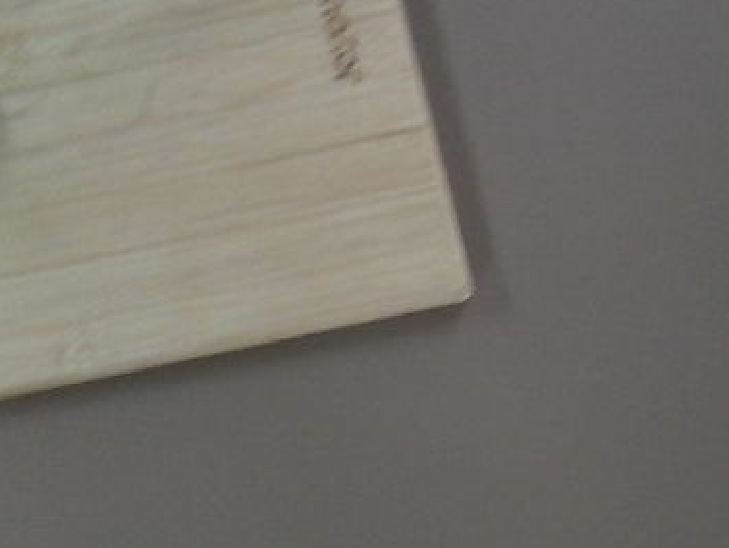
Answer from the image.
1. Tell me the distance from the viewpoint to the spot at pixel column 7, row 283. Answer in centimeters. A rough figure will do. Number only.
35
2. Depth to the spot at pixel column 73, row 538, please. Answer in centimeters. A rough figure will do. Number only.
36
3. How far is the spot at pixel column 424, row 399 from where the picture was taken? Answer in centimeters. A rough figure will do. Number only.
35
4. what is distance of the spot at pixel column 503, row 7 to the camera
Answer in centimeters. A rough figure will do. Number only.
36
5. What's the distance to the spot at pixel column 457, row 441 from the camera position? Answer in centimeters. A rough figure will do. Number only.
35
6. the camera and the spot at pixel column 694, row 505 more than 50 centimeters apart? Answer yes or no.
no
